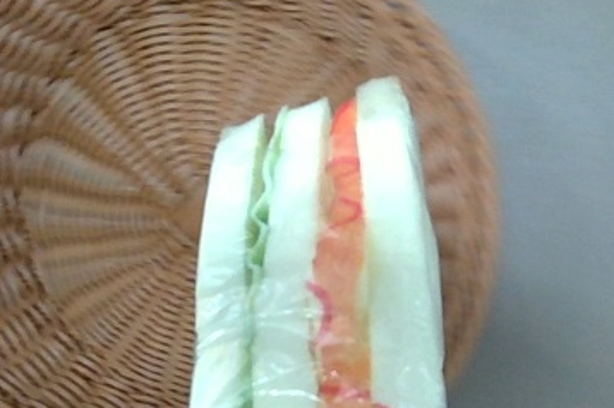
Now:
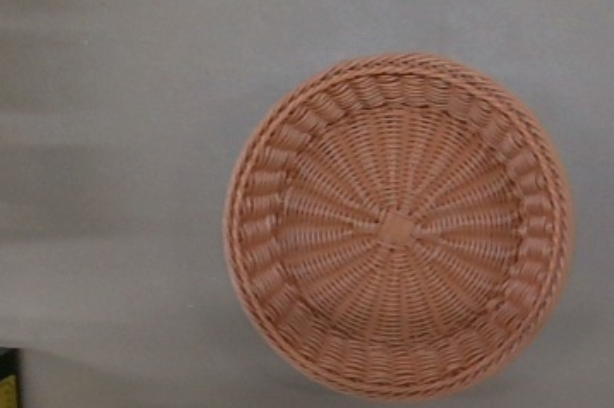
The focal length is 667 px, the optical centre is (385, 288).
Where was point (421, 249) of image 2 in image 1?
hidden
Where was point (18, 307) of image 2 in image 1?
out of view
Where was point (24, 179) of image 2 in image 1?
out of view
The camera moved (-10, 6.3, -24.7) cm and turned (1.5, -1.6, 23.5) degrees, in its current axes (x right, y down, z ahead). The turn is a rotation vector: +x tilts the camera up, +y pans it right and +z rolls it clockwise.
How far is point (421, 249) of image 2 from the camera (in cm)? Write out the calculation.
Match in image 1: hidden, so can't triangulate
Depth ~ 61.0 cm
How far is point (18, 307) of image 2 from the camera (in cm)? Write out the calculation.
Match in image 1: out of view, so can't triangulate
Depth ~ 64.1 cm
